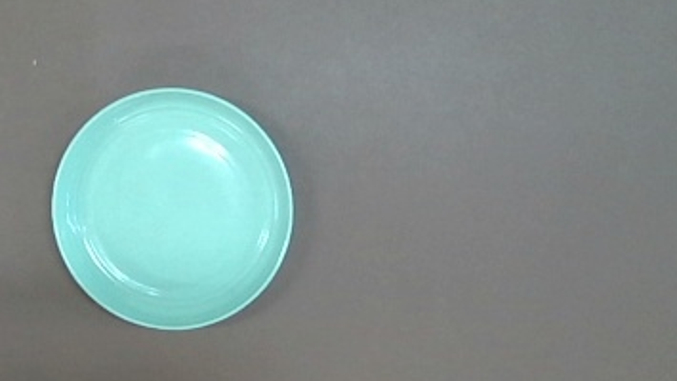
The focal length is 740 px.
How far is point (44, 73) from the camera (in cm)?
61.1
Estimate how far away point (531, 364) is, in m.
0.651
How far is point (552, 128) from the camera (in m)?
0.614
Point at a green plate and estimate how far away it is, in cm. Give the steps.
Location: (172, 200)
Opposite edges: (52, 209), (292, 209)
Apparent size = 292 - 52 = 240 px
Physical size ~ 19.8 cm
Distance = focal length * physical size / apparent size = 740 * 19.8 / 240 = 61.0 cm
